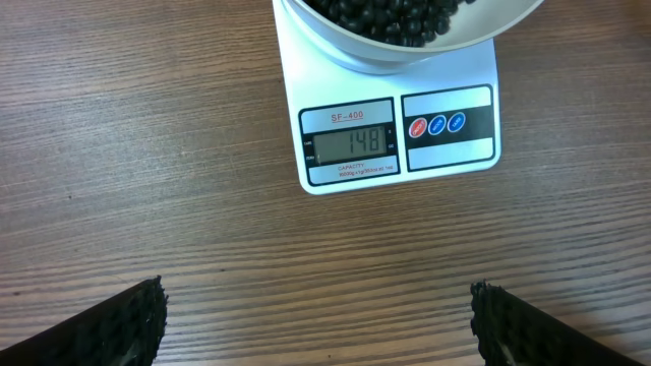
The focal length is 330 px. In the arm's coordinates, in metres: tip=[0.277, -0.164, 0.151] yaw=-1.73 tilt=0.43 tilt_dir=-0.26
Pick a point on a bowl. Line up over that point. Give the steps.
Bowl: at (387, 46)
Spot straight below the gripper: (315, 220)
Gap right in the image: about 0.030 m
Gap up in the image: about 0.095 m
Image right, in the arm's axes = (cos(yaw), sin(yaw)) = (cos(-1.73), sin(-1.73)) = (-0.159, -0.987)
Image up, in the arm's axes = (-sin(yaw), cos(yaw)) = (0.987, -0.159)
Move = gap right * image right + gap up * image up = 0.030 * (-0.159, -0.987) + 0.095 * (0.987, -0.159) = (0.089, -0.045) m
New position = tip + move = (0.277, -0.164) + (0.089, -0.045) = (0.366, -0.209) m
Distance to move = sqrt(0.089^2 + (-0.045)^2) = 0.100 m
Lined up before the move (within 0.02 m)? 0.100 >= 0.02, so no
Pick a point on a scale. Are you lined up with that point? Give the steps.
Scale: at (454, 153)
Spot straight below the gripper: (315, 220)
Gap right in the image: about 0.102 m
Gap up in the image: about 0.053 m
Image right, in the arm's axes = (cos(yaw), sin(yaw)) = (cos(-1.73), sin(-1.73)) = (-0.159, -0.987)
Image up, in the arm's axes = (-sin(yaw), cos(yaw)) = (0.987, -0.159)
Move = gap right * image right + gap up * image up = 0.102 * (-0.159, -0.987) + 0.053 * (0.987, -0.159) = (0.036, -0.109) m
New position = tip + move = (0.277, -0.164) + (0.036, -0.109) = (0.313, -0.273) m
Distance to move = sqrt(0.036^2 + (-0.109)^2) = 0.115 m
Lined up (within 0.02 m)? 0.115 >= 0.02, so no
